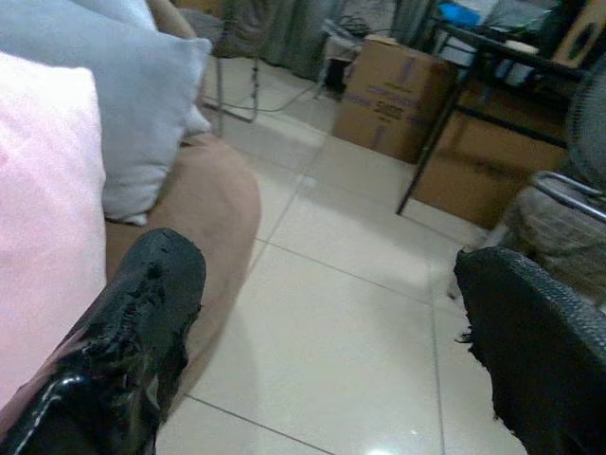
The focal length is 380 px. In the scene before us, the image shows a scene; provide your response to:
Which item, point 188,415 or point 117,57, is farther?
point 188,415

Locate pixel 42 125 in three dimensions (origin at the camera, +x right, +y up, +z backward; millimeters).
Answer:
(-207, 78, -305)

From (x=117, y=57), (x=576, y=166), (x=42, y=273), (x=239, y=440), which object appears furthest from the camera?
(x=576, y=166)

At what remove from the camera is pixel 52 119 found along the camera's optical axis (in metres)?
0.32

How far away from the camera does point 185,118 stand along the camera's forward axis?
1.746ft

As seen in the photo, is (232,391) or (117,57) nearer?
(117,57)

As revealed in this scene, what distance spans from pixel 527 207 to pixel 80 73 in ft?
3.40

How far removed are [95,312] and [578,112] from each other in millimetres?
1310

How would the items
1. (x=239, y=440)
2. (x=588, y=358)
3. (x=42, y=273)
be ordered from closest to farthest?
1. (x=588, y=358)
2. (x=42, y=273)
3. (x=239, y=440)

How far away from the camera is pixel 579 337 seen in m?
0.06

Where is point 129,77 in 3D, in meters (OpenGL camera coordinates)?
(-0.212, 0.179, -0.469)

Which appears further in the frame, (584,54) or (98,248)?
(584,54)

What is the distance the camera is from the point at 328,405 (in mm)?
830

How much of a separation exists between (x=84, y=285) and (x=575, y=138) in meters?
1.24

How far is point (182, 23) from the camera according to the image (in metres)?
0.81

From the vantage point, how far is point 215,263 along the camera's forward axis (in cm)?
56.5

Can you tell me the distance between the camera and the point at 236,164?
30.73 inches

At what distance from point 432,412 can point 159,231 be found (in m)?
0.96

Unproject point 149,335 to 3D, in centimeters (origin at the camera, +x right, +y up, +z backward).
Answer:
(-2.7, -1.9, -6.7)

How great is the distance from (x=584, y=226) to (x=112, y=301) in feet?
3.75

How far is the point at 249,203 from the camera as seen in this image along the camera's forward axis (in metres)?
0.71

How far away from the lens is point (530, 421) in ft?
0.24

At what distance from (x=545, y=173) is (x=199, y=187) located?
1042 mm
